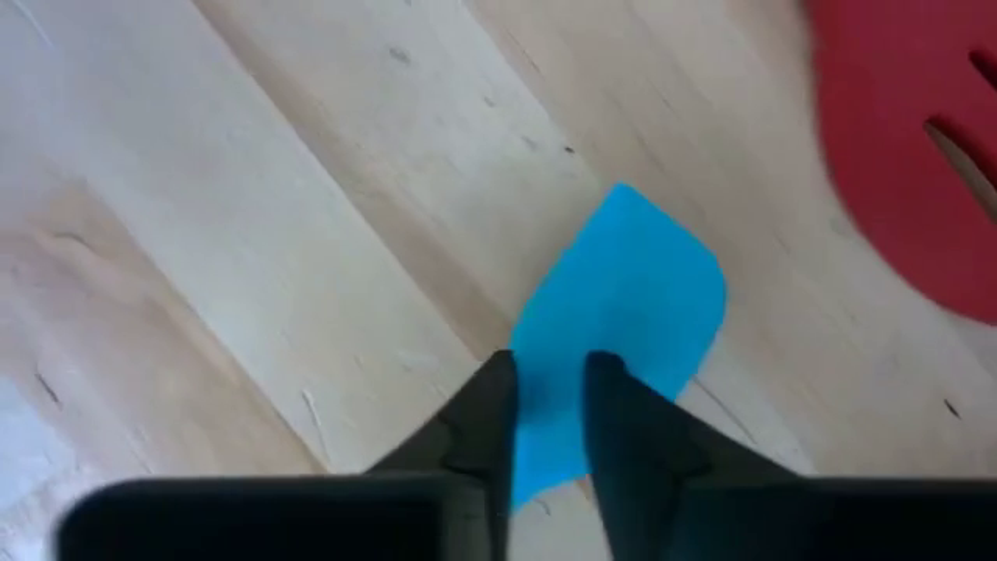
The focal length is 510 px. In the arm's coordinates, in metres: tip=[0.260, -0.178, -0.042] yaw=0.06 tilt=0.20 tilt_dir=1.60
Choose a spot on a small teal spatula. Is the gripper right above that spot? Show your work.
Small teal spatula: pixel (623, 296)
Spot straight below the gripper: (549, 372)
Error right in the picture ≈ 0.015 m
Error up in the picture ≈ 0.017 m
Picture right, in the arm's axes = (cos(yaw), sin(yaw)) = (cos(0.06), sin(0.06)) = (0.998, 0.060)
Picture up, in the arm's axes = (-sin(yaw), cos(yaw)) = (-0.060, 0.998)
Move = error right · picture right + error up · picture up = 0.015 · (0.998, 0.060) + 0.017 · (-0.060, 0.998) = (0.014, 0.018) m
New position = tip + move = (0.260, -0.178) + (0.014, 0.018) = (0.274, -0.160) m
Distance to move = √(0.014² + 0.018²) = 0.023 m
Lined up (within 0.02 m)? 0.023 ≥ 0.02, so no
